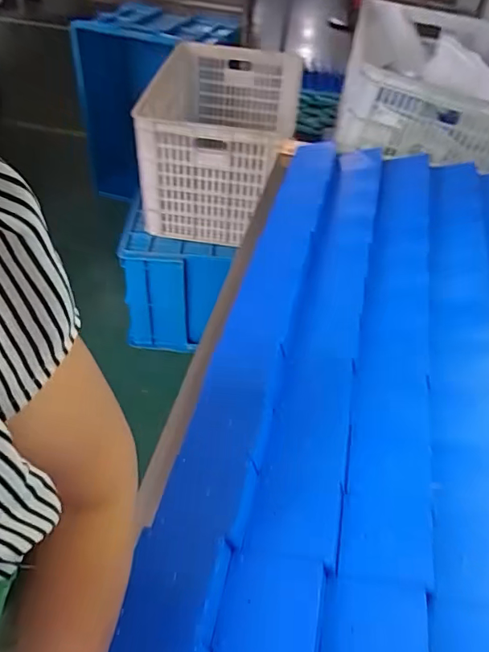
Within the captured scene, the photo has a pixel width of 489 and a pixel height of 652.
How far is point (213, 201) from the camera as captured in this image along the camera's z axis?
1359mm

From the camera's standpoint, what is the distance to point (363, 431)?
60.4cm

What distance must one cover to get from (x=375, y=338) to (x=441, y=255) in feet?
0.773

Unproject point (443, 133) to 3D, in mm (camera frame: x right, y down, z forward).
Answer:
(467, -451, 1148)

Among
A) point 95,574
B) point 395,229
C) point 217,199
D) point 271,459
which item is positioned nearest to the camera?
point 95,574

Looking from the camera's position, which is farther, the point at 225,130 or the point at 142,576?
the point at 225,130

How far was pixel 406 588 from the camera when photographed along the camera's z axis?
46.9cm

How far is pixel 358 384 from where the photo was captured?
2.133 ft

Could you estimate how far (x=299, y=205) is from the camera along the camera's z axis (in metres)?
0.922

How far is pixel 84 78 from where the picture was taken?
1.825 metres

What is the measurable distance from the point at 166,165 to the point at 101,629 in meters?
1.164

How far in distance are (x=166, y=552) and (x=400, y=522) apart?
0.821ft

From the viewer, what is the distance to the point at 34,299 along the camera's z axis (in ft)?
0.703

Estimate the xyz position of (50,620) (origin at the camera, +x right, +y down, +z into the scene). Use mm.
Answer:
(-126, 190, 313)

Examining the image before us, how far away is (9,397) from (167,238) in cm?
125.5

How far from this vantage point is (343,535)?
51.6cm

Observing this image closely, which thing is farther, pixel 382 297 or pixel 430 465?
pixel 382 297

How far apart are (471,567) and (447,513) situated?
57 millimetres

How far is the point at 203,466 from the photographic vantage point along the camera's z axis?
55.1 centimetres

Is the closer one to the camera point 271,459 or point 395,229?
point 271,459

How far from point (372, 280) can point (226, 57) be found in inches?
45.73

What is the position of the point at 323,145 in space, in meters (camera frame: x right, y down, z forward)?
(0.175, -0.399, 1.081)

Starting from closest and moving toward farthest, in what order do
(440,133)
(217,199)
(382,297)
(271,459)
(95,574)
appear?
(95,574) → (271,459) → (382,297) → (440,133) → (217,199)
